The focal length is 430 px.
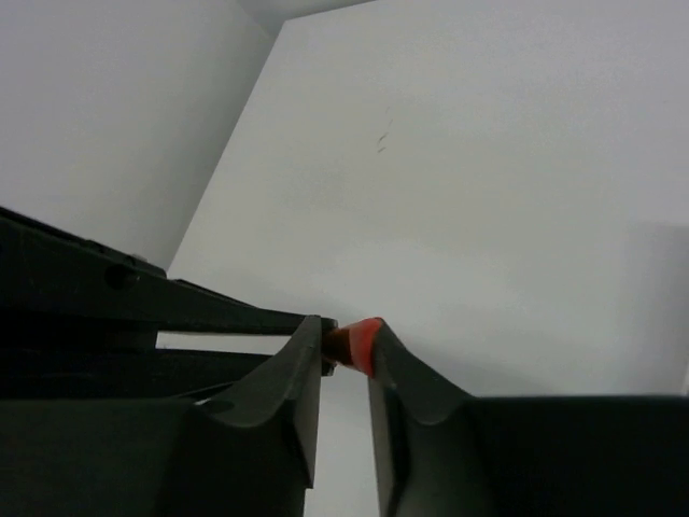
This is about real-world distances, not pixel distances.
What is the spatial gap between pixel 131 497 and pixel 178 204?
84.6 centimetres

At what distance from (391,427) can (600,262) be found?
306 mm

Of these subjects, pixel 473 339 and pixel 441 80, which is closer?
pixel 473 339

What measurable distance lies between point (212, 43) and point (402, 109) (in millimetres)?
475

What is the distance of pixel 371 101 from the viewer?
53.8 cm

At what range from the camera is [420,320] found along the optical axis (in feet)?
1.297

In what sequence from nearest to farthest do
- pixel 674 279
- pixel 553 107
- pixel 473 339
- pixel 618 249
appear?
pixel 674 279
pixel 618 249
pixel 473 339
pixel 553 107

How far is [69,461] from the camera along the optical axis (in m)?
0.031

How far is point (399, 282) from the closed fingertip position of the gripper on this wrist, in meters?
0.279

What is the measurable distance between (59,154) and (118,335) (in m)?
0.690

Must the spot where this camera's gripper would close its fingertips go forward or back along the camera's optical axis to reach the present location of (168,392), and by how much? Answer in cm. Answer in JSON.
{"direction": "back", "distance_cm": 2.3}

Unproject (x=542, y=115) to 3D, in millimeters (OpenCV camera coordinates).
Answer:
(174, -136, 386)

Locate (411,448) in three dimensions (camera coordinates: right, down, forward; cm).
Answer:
(0.7, 2.3, 5.3)

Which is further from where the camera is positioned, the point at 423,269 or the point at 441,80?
the point at 441,80

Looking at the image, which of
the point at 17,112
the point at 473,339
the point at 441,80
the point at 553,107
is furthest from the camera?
the point at 17,112

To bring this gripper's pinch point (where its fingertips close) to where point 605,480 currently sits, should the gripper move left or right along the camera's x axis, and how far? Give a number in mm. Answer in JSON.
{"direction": "right", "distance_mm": 21}

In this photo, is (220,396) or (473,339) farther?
(473,339)

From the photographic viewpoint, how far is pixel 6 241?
0.102m

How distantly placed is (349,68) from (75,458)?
63.0cm

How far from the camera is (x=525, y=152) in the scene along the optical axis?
384mm

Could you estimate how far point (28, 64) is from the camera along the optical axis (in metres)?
0.608

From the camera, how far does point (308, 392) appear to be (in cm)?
9.4

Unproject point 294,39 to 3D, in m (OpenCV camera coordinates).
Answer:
(-0.098, -0.380, 0.713)

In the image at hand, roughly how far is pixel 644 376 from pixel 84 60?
0.815 m

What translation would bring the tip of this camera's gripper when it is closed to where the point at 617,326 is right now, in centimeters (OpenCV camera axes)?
(19.0, 2.3, 14.8)

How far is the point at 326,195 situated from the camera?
533mm

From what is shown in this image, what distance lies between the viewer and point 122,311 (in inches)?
4.77
